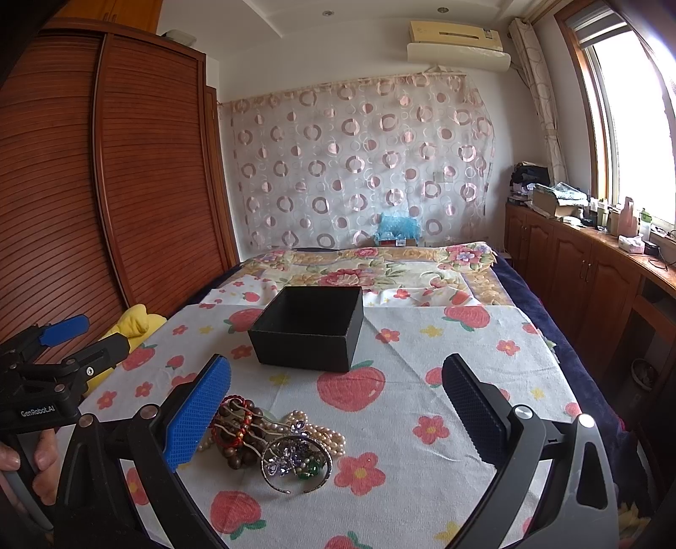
Operator: Which is more close to camera, the strawberry-print cloth at pixel x=402, y=401 or the spot at x=278, y=96?
Robot: the strawberry-print cloth at pixel x=402, y=401
Operator: Which is more close to camera, the spot at x=228, y=106 or the spot at x=529, y=302?
Robot: the spot at x=529, y=302
Operator: Are the camera and the spot at x=369, y=224 separated by more than 500 centimetres?
Robot: no
Operator: What's the distance to the spot at x=442, y=212 from the camera position? Roughly is fine. Write numbers in words.
Robot: one hundred ninety-seven centimetres
Operator: Tell me how far into the scene the spot at x=216, y=106 sits, measured from the camera. Roughly is fine. Write numbers in words.
Robot: one hundred eighty-two centimetres
